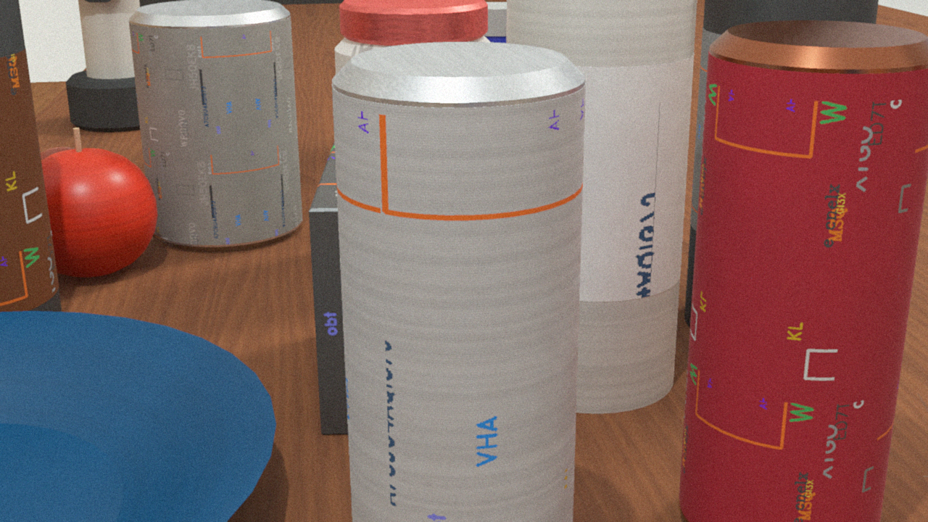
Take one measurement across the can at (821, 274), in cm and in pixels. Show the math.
Actual size ≈ 5.1 cm
Endpoints: (694, 266), (913, 281)
Size in the image = √((913 - 694)² + (281 - 266)²) = 220 px
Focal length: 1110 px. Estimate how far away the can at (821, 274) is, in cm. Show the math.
Depth = focal length × actual size / size in the image = 1110 × 5.1 / 220 = 25.7 cm
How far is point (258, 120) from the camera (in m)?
0.511
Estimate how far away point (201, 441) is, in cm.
32.4
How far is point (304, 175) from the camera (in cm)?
65.6
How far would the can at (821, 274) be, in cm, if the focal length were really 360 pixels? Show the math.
Depth = focal length × actual size / size in the image = 360 × 5.1 / 220 = 8.3 cm
